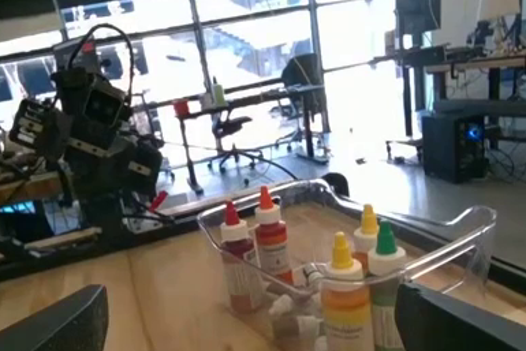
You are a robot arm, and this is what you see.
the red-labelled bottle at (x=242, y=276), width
3.6 cm.
